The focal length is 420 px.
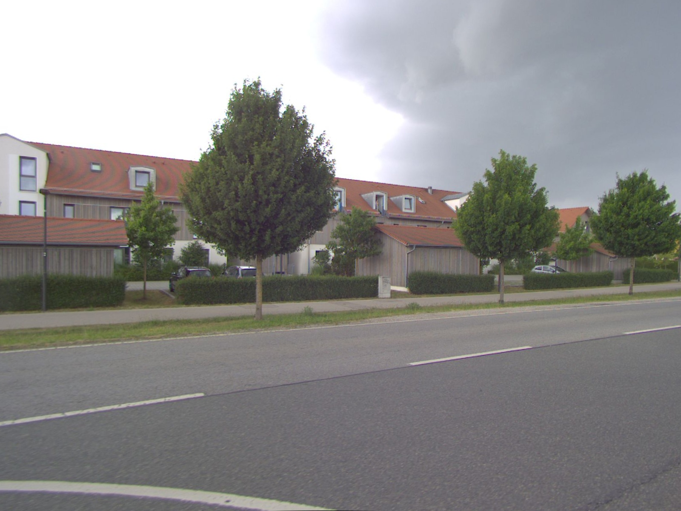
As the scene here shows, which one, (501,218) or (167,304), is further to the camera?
(501,218)

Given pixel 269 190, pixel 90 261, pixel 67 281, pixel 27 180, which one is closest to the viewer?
pixel 269 190

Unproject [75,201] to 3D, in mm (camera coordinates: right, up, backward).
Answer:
(-18715, 3657, -28998)

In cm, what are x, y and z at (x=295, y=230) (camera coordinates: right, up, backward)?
(-143, 75, -1304)

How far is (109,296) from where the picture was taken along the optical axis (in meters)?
16.4

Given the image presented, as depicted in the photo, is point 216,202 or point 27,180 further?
point 27,180

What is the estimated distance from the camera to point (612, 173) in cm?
2650

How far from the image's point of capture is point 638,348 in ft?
24.0

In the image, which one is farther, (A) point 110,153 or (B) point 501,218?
(A) point 110,153

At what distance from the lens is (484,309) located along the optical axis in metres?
13.5

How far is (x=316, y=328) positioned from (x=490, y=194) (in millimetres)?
13526

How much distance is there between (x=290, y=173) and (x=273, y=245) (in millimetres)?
2172

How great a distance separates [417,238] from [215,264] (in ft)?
52.4

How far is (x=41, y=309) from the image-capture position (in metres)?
14.2

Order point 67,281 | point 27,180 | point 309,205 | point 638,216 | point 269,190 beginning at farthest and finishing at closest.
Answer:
point 27,180 → point 638,216 → point 67,281 → point 309,205 → point 269,190

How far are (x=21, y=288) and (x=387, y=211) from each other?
32.9 m

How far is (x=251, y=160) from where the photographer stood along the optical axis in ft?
36.4

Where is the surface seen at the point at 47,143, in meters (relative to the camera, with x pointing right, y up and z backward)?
(-22.93, 8.43, -32.07)

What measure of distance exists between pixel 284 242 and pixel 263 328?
431cm

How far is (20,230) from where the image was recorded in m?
16.4

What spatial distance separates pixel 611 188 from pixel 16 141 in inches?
1524

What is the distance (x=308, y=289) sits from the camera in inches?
826

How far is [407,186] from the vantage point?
50914 millimetres
